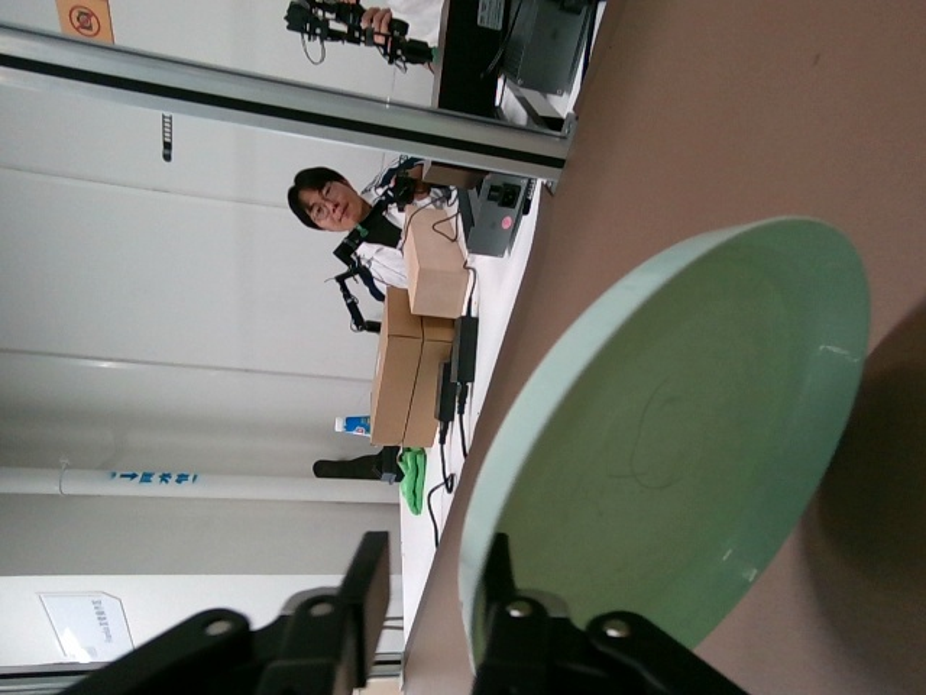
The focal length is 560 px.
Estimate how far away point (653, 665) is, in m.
0.097
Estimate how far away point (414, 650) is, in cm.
113.3
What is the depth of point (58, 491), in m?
2.555
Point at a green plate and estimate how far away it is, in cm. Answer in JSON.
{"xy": [657, 459], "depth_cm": 19.5}
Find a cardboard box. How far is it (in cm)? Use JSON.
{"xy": [415, 343], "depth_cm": 100.4}
